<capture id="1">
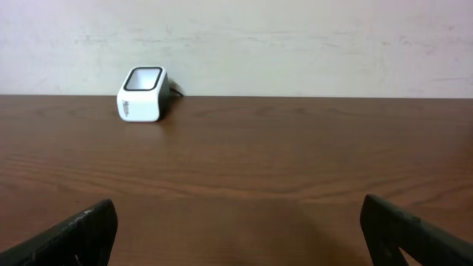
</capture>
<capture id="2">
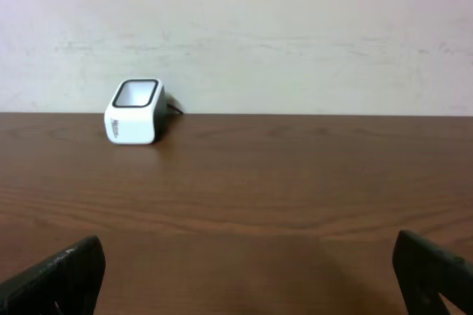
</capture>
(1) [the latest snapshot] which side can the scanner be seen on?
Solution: left
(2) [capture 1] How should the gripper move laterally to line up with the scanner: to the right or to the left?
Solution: left
